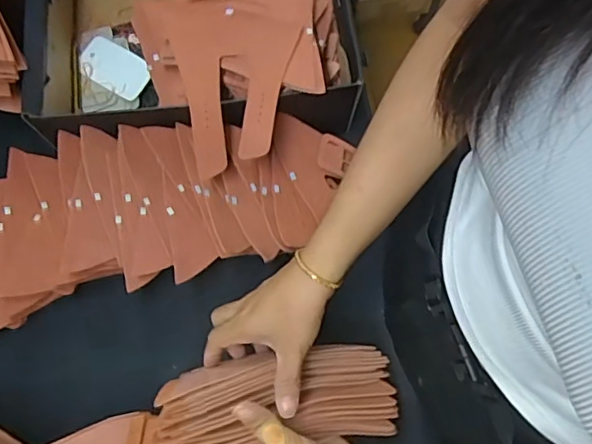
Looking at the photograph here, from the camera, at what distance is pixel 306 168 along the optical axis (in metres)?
0.597

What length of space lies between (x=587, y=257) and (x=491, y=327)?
15.5 centimetres

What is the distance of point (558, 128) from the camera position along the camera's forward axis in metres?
0.229

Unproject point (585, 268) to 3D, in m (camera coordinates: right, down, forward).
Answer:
(0.114, 0.018, 0.225)

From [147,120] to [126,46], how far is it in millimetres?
156

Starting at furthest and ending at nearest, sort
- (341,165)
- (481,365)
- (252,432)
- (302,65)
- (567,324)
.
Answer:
(341,165) → (302,65) → (252,432) → (481,365) → (567,324)

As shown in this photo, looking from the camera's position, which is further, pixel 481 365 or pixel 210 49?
pixel 210 49

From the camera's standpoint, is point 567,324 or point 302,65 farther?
point 302,65

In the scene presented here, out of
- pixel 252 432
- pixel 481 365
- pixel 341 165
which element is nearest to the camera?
pixel 481 365

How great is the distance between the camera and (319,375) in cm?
50.7

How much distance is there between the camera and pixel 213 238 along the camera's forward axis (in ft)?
1.821

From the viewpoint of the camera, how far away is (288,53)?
0.562m

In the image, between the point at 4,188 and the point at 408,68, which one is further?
the point at 4,188

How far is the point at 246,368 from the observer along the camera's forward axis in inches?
18.62

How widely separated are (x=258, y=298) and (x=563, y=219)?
27.9cm

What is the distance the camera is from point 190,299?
2.024ft

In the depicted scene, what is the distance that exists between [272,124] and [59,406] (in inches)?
14.40

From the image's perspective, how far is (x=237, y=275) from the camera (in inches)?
24.39

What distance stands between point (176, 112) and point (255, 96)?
0.087m

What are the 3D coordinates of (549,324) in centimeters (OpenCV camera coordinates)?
(10.7, 4.3, 24.1)

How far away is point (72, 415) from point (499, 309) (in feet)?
1.457

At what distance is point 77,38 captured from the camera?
0.676 metres

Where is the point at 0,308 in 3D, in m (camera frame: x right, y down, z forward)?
(-0.291, 0.085, 0.542)
